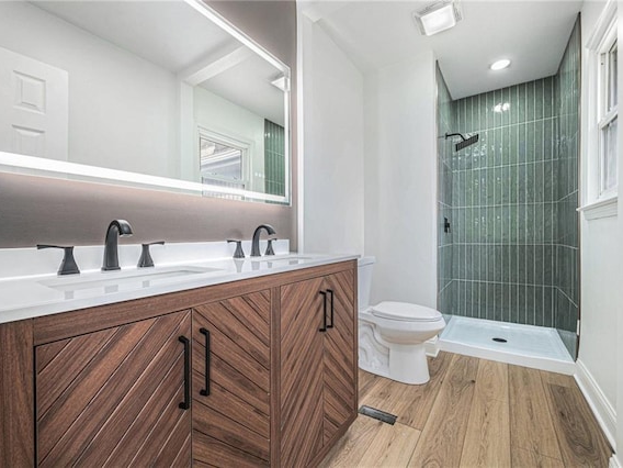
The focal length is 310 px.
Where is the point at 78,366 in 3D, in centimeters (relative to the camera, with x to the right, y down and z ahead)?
(-45, 25, 58)

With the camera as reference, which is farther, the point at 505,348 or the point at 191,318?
the point at 505,348

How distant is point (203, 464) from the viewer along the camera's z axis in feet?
2.64

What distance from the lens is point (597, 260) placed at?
1.72 m

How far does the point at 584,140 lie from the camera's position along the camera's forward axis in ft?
6.64

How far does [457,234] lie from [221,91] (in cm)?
291

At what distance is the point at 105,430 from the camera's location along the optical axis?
24.5 inches

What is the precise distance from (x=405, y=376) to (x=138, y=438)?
180 centimetres

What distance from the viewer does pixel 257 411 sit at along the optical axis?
0.97 m

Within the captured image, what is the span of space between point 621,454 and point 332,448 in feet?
3.73

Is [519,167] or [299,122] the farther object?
[519,167]

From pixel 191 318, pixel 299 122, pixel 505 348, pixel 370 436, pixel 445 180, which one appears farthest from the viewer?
pixel 445 180

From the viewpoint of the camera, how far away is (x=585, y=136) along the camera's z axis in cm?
201

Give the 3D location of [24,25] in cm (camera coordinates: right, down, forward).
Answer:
(-90, -65, 96)

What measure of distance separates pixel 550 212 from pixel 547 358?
149cm

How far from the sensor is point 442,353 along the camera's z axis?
2576 millimetres

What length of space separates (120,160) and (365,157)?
7.12 ft

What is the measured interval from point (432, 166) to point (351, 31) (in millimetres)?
1219

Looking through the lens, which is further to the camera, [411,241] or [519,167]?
[519,167]

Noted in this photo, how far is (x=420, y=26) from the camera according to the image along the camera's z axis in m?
2.20

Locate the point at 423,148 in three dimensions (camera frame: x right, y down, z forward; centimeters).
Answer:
(96, -72, 260)

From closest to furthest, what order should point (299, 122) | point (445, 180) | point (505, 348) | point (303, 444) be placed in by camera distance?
point (303, 444), point (299, 122), point (505, 348), point (445, 180)

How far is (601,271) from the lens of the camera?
5.43 feet
